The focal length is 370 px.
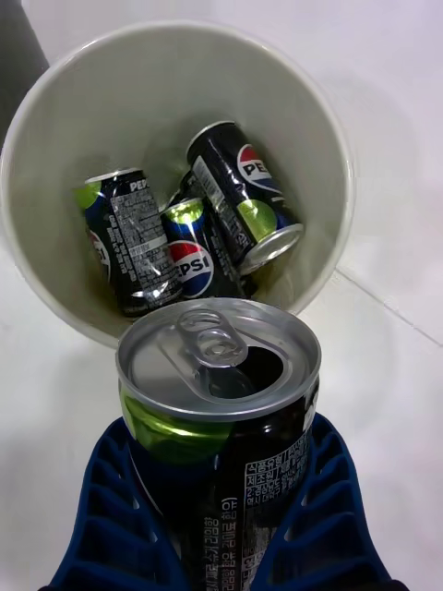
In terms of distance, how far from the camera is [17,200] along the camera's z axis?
0.212m

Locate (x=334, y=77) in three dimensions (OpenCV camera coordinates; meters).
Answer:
(0.153, -0.290, 0.470)

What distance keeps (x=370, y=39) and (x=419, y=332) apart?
1.286 feet

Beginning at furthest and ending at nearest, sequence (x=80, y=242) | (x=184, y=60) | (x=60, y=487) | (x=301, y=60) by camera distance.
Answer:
(x=301, y=60) > (x=60, y=487) > (x=80, y=242) > (x=184, y=60)

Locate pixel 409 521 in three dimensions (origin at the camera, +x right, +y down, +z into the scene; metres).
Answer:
(0.218, 0.254, 0.408)

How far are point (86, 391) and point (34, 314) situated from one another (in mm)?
110

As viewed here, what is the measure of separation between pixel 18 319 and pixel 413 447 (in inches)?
19.04

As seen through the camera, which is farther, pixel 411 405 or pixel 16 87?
pixel 411 405

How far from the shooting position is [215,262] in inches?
10.81

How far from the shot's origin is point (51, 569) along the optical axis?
381 millimetres

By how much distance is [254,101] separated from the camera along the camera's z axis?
0.853 ft

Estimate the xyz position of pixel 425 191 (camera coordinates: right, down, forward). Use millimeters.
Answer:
(265, -136, 456)

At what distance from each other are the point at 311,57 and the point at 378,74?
0.092m

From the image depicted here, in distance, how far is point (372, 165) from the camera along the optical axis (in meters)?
0.458

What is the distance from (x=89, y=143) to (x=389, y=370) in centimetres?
39.4

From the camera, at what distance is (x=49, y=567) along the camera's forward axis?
38.2 centimetres

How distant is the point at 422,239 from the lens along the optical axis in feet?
1.472

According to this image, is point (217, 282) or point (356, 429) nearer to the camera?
point (217, 282)

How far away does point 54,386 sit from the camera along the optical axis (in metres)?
0.413

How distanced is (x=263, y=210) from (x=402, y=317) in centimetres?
27.5

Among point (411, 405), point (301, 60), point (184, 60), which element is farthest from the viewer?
point (301, 60)

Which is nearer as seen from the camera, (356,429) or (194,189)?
(194,189)

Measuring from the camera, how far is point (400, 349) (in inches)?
16.97
